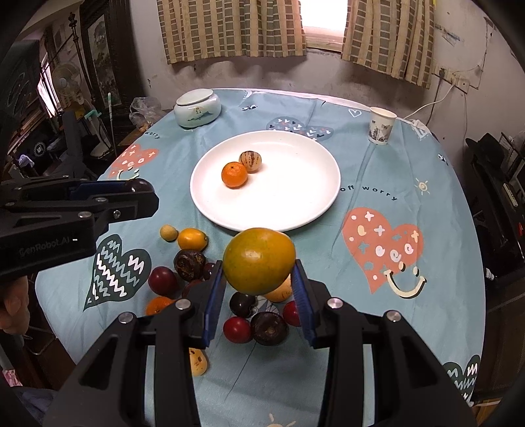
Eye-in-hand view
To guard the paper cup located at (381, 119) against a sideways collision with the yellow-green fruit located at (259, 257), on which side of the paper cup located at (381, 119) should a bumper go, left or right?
left
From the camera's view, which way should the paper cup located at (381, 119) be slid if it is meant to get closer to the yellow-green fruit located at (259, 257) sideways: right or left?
left
